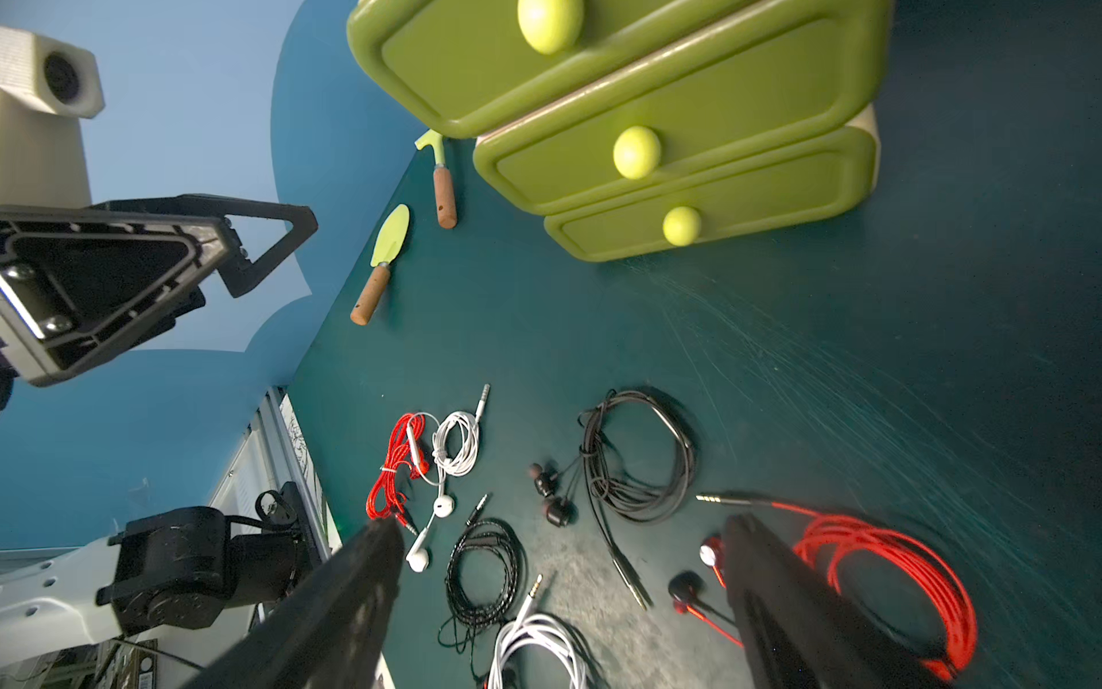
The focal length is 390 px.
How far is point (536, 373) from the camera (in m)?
0.34
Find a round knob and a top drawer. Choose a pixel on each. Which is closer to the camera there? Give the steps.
Round knob: at (637, 151), depth ≈ 19.4 cm
Top drawer: at (445, 53), depth ≈ 17.2 cm
Comparison: 17.2 < 19.4
Closer to the camera: top drawer
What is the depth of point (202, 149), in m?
0.49
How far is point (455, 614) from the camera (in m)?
0.30
